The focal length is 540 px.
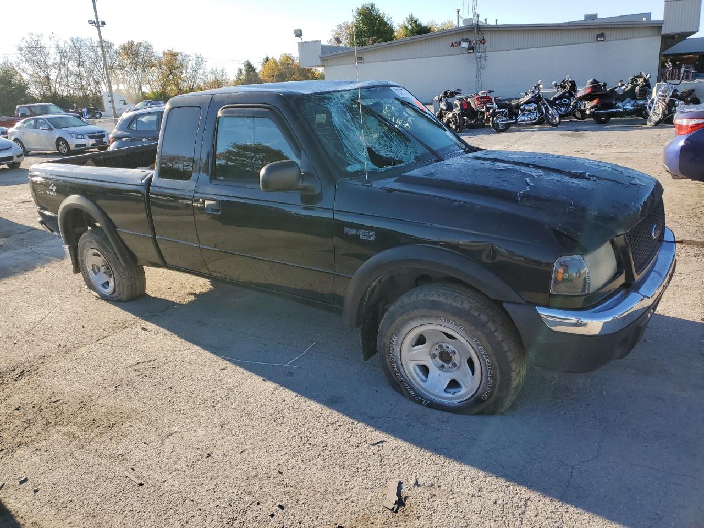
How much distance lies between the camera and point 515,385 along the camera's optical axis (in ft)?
9.93

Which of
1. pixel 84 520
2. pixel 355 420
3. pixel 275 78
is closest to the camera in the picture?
pixel 84 520

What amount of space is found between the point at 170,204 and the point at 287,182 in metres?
1.43

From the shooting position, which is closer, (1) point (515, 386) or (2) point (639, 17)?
(1) point (515, 386)

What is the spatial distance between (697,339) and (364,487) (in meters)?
2.77

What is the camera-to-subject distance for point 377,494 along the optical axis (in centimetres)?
271

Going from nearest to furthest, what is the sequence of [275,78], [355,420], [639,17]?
1. [355,420]
2. [639,17]
3. [275,78]

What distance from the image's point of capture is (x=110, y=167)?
5.58m

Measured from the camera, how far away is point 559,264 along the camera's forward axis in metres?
2.67

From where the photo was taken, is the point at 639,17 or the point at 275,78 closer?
the point at 639,17

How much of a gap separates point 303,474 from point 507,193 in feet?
6.28

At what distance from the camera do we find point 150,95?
2576 inches

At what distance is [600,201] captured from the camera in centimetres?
300

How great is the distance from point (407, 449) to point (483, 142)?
13.8 meters

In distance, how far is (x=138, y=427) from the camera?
3393mm

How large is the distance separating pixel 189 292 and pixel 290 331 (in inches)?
64.2

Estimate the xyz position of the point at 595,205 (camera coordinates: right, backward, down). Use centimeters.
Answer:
(133, -293, -32)

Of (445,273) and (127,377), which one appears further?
(127,377)

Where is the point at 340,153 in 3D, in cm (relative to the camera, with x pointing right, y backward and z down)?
(-8, -352, -72)

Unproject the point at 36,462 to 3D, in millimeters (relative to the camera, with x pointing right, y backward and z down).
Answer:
(-1850, -3145, 1166)

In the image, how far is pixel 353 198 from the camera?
331cm

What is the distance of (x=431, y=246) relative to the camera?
9.82ft

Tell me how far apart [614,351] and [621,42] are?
29.3 metres
